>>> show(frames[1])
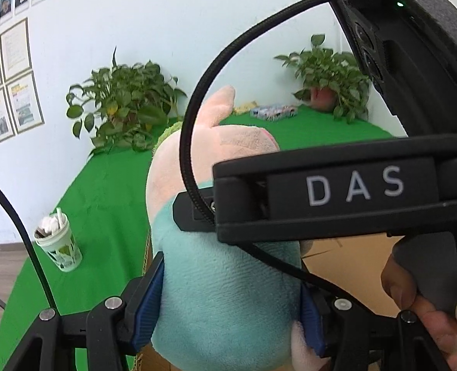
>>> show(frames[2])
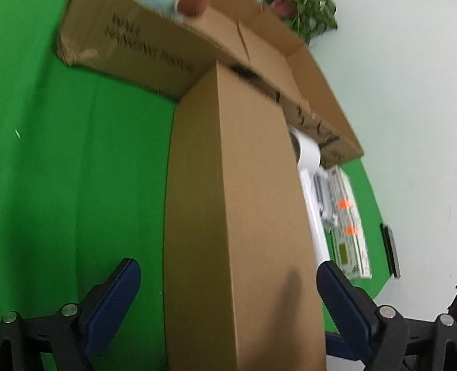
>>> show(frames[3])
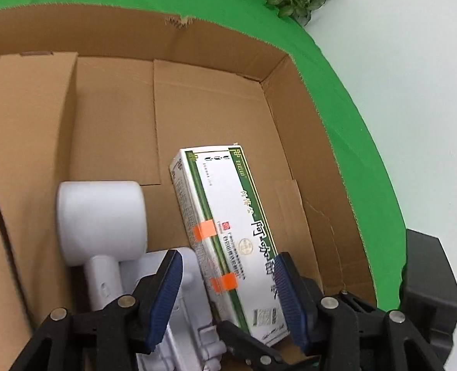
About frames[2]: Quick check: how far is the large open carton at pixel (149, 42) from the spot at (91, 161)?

3.7 in

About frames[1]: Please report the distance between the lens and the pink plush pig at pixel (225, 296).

3.3 in

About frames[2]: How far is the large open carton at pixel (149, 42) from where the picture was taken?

5.6 in

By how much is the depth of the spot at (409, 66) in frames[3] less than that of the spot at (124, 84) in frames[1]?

15.6 in

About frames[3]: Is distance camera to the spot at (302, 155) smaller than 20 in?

yes

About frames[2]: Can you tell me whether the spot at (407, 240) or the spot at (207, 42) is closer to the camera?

the spot at (207, 42)

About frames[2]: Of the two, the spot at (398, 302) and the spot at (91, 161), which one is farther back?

the spot at (398, 302)

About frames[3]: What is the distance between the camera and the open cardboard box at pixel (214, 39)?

12.2 in

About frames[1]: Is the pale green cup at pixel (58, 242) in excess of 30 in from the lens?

no

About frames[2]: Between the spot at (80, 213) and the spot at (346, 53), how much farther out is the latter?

32.8 in

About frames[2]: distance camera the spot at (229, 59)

6.7 in

